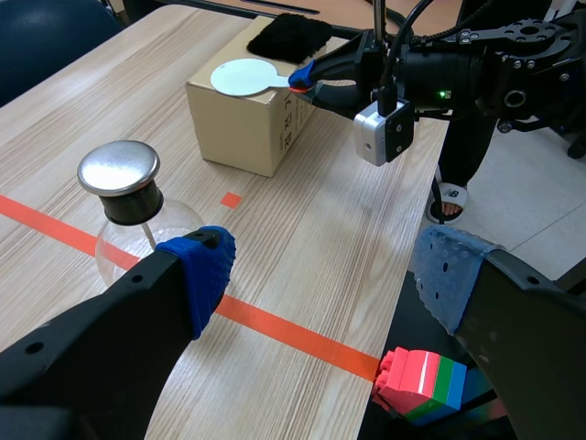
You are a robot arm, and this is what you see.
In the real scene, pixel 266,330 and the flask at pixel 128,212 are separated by 16 cm, point to point.
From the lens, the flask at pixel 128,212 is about 24 cm away.
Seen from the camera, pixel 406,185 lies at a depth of 43 cm.
